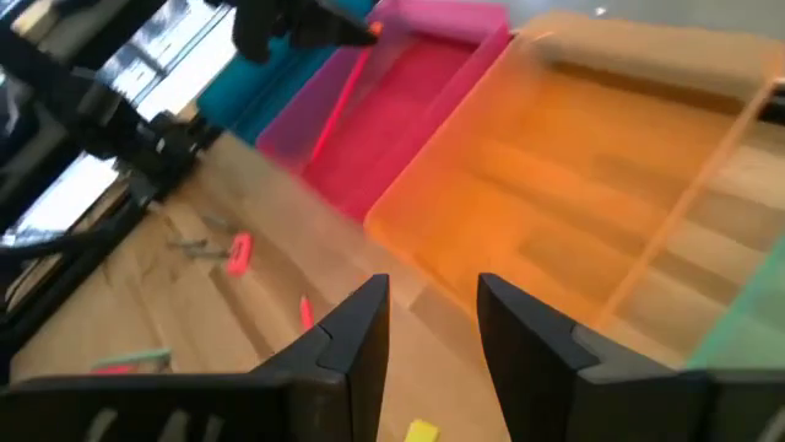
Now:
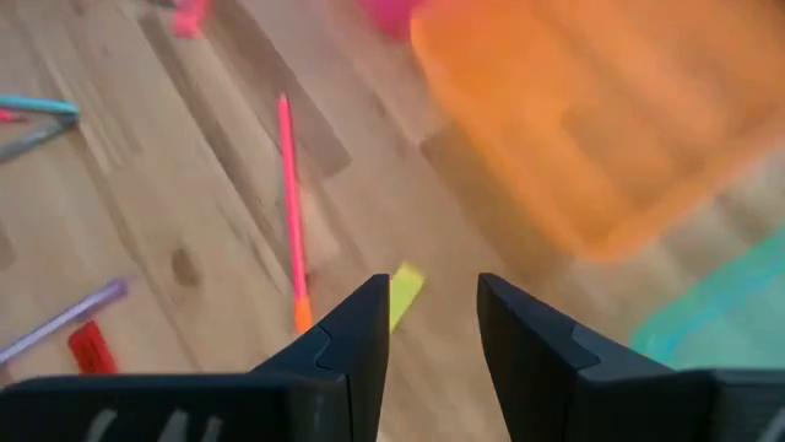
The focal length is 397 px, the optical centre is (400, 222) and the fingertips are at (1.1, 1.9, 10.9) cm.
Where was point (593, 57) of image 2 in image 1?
[527, 192]
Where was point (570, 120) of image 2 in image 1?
[526, 246]
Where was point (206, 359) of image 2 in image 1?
out of view
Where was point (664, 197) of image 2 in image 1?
[621, 281]
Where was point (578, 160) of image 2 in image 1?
[540, 278]
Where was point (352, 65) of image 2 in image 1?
[352, 262]
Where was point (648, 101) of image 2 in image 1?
[582, 210]
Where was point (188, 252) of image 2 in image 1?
out of view
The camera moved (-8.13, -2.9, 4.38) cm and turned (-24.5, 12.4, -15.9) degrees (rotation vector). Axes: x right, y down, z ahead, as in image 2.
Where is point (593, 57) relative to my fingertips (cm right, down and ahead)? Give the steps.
Same point in image 1: (527, 192)
Lens distortion: small
Without the rotation = (527, 192) rotated by (24.5, -12.4, 15.9) degrees = (474, 41)
Disparity in x = 474 - 593 = -119 px
Pixels from centre = 474 - 400 = 74 px
Depth = (focal length · move right - pixels from centre · move ahead) / disparity = (397 · (-8.13) - 74 · 4.38) / (-119) = (-3227.61 - 324.12) / (-119) = -3551.73 / (-119) = 29.8 cm
Right of the camera ≈ 14.6 cm
Down from the camera ≈ -12.5 cm
From the fingertips = (right, down, depth) - fingertips = (14.6, -12.5, 29.8) - (1.1, 1.9, 10.9) = (13.5, -14.4, 18.9) cm
Is that point where the fingertips would close? no
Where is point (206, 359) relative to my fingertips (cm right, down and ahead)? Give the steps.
Same point in image 1: out of view, so can't triangulate
Depth ≈ 28.3 cm
Right of the camera ≈ -14.0 cm
Down from the camera ≈ 9.8 cm
From the fingertips = (right, down, depth) - fingertips = (-14.0, 9.8, 28.3) - (1.1, 1.9, 10.9) = (-15.1, 7.9, 17.4) cm
Is that point where the fingertips would close? no
